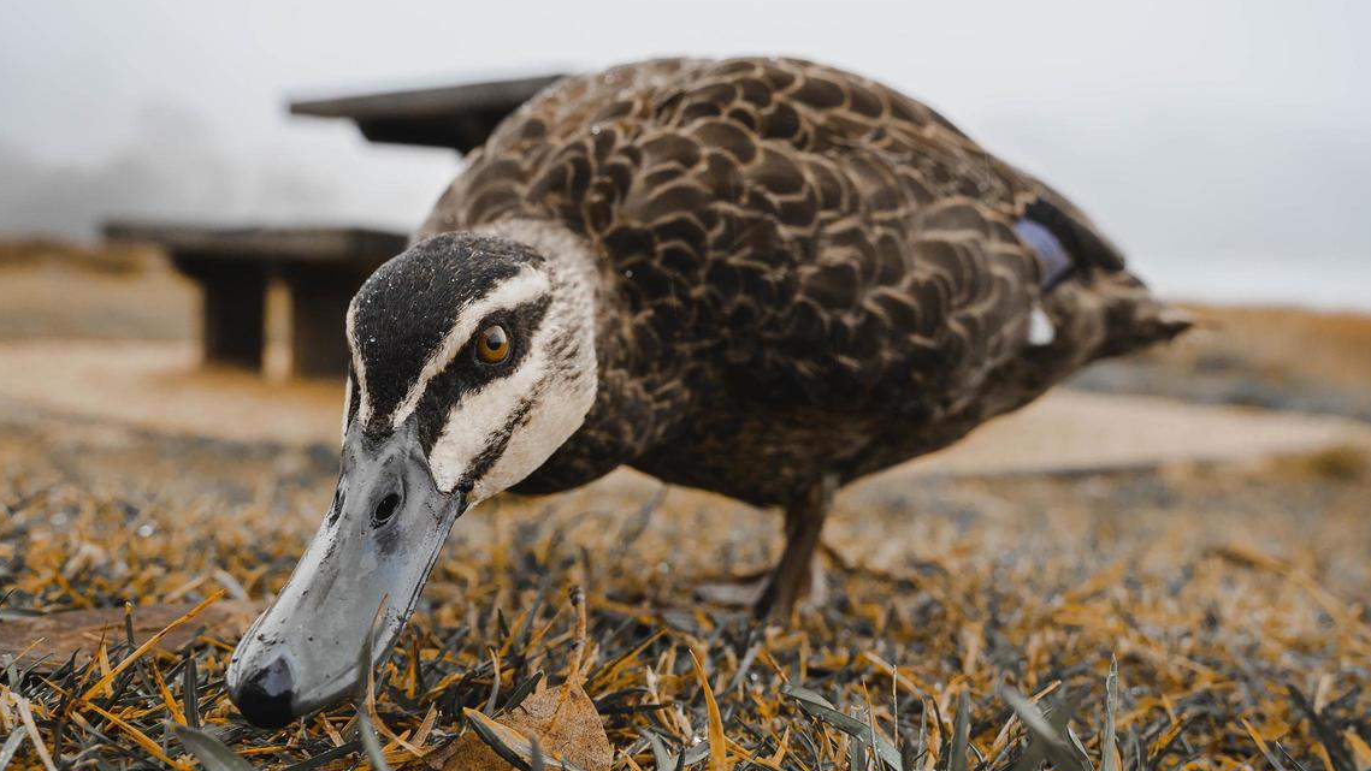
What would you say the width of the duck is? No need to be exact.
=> approximately 19 centimetres
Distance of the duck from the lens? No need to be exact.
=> approximately 46 centimetres
